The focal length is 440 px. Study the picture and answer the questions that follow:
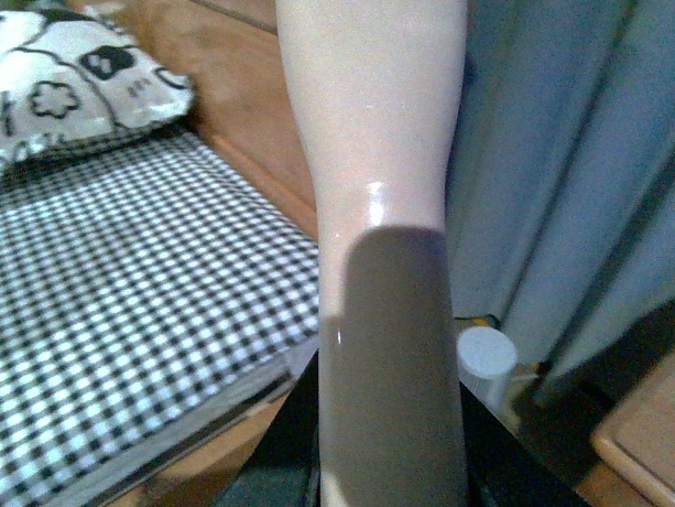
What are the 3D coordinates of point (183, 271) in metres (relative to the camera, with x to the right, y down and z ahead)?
(-0.202, 0.024, 0.572)

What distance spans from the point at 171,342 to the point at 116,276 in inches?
5.92

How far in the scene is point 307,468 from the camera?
6.4 centimetres

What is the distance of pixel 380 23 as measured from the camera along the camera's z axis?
0.282 feet

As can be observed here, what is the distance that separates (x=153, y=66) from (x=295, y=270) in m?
0.49

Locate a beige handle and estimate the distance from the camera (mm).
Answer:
(379, 211), 77 mm

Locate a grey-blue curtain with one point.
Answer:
(577,155)

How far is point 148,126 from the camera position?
2.518 ft

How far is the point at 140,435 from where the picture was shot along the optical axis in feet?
1.36

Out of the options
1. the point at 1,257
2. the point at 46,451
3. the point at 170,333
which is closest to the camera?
the point at 46,451

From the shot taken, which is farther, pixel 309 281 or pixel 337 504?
pixel 309 281

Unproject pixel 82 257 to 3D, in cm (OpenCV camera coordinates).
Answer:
(-35.6, 0.5, 60.4)

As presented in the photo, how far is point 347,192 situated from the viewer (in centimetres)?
8.0

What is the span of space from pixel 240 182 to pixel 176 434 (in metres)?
0.44

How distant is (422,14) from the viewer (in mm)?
87

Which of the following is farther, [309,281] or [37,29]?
[37,29]

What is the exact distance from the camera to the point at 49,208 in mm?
700

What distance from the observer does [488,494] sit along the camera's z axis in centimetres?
6.2

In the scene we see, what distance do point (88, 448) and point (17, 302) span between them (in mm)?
247
